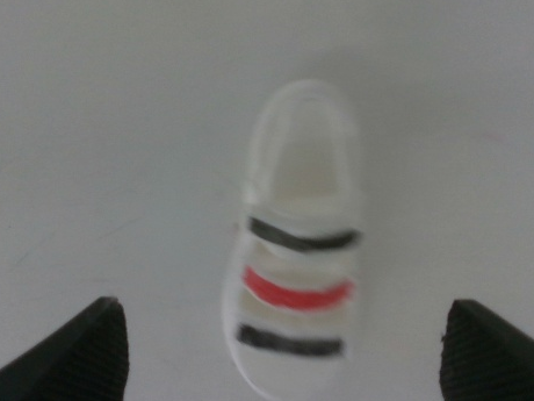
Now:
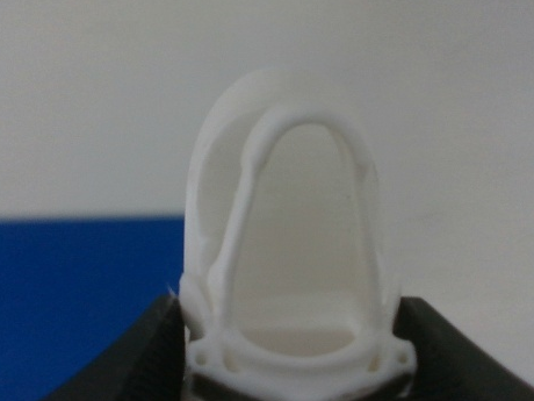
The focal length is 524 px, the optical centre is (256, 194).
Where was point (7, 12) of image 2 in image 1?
out of view
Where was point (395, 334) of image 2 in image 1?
on the gripper
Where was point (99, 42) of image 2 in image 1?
out of view
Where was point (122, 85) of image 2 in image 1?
out of view
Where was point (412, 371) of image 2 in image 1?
on the gripper
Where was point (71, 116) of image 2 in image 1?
out of view
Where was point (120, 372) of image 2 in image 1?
on the gripper
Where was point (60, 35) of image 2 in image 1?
out of view
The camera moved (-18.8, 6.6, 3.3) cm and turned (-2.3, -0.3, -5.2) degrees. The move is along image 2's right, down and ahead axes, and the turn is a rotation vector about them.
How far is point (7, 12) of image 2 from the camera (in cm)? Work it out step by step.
In image 1: out of view, so can't triangulate
Estimated depth ~ 19.9 cm
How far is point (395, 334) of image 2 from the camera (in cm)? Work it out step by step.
In image 1: it moves with the camera, so can't triangulate
Estimated depth ~ 11.4 cm
